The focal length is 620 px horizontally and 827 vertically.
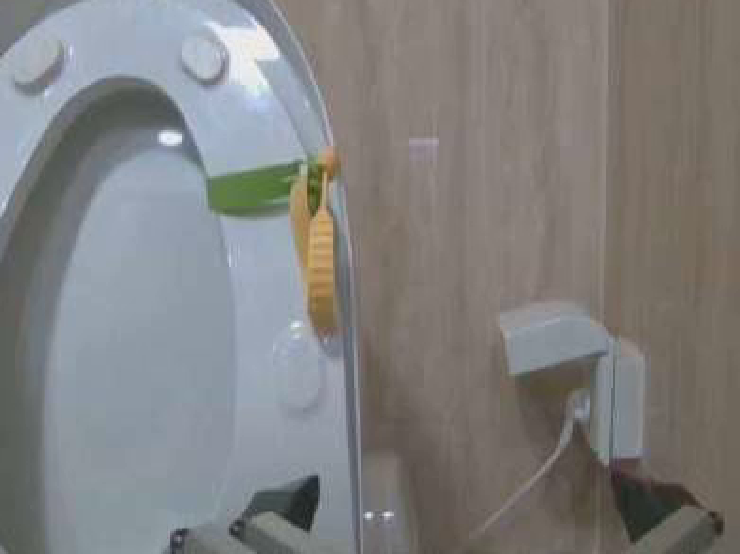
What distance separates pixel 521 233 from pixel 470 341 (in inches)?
4.85

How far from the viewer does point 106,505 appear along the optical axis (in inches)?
20.40

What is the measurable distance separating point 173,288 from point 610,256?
0.53 meters

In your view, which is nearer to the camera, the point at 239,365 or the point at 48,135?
the point at 239,365

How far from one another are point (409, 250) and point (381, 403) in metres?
0.15

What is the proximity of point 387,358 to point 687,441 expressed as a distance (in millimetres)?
364

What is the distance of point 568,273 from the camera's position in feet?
2.53

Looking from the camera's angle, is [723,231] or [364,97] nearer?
[723,231]

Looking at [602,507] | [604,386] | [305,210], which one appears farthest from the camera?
[602,507]

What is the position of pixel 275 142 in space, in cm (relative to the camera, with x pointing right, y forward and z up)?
(-7.0, 48.4, 7.7)

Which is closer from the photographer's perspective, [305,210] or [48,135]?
[305,210]

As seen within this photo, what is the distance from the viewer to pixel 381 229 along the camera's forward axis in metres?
0.79

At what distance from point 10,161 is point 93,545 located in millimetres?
234

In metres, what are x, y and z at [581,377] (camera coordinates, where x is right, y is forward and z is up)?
(0.264, 0.736, -0.093)

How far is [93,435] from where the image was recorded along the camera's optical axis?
0.53m

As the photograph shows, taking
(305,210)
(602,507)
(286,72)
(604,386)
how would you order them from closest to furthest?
(305,210), (286,72), (604,386), (602,507)

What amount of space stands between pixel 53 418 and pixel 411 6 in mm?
531

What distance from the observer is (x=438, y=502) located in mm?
783

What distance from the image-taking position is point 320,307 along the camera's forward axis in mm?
414

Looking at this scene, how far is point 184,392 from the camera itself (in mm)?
524

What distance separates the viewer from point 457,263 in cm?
78.3

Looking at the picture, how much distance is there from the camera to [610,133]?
774 millimetres

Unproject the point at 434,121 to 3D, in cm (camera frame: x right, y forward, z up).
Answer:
(8.4, 78.6, 14.9)
